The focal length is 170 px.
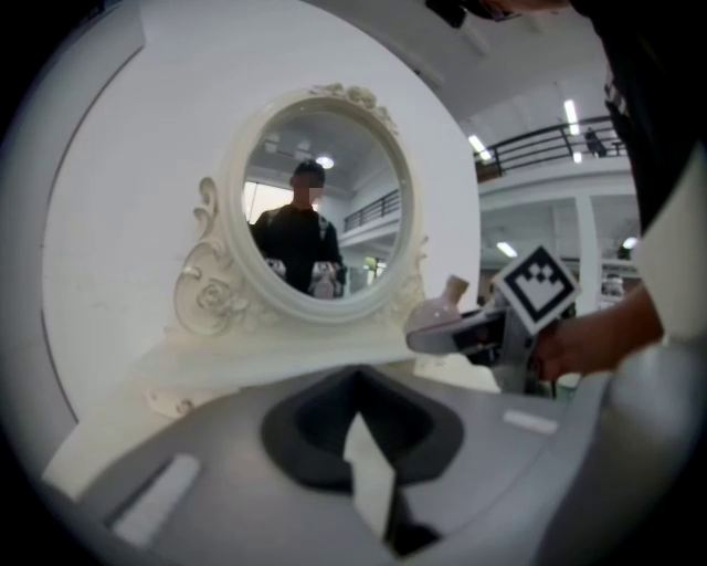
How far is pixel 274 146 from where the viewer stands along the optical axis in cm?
31.0

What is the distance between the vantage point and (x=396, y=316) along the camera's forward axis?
47.5 cm

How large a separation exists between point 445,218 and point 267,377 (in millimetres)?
754

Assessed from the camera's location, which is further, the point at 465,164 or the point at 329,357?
the point at 465,164

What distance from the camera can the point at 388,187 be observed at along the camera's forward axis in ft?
1.583

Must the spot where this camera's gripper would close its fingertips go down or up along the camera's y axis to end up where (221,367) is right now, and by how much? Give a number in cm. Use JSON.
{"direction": "down", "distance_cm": 8.1}

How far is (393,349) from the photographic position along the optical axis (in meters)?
0.374

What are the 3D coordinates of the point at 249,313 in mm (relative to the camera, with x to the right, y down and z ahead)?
(-209, 60, 294)

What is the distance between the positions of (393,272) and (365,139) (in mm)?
427

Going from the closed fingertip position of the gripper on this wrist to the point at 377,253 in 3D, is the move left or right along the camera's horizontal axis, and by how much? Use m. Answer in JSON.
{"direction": "right", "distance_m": 0.057}

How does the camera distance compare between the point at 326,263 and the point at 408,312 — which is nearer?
the point at 326,263

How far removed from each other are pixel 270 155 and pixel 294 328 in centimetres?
40.7

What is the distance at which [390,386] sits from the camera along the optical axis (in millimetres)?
75

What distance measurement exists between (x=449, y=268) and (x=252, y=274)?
2.213 feet

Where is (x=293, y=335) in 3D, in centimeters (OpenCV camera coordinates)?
(-13.5, 11.4, 34.2)

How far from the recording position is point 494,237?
10.373 feet

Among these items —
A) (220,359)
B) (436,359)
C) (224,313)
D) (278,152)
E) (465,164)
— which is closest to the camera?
(220,359)

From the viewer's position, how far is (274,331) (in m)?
0.322

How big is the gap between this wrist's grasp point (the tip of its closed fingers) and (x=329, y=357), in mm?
229

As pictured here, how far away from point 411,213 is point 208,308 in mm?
569

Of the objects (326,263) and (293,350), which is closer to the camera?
(293,350)

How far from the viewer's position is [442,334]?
0.157 meters

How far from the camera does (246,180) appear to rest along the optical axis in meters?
0.269

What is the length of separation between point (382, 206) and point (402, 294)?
0.903 feet

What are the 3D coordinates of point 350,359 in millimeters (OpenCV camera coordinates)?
(-8, 148, 304)

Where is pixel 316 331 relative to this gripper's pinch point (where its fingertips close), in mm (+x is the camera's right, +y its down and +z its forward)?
(-96, 56, 256)

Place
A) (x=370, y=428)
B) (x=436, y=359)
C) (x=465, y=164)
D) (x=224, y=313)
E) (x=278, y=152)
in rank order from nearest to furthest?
1. (x=370, y=428)
2. (x=224, y=313)
3. (x=278, y=152)
4. (x=436, y=359)
5. (x=465, y=164)
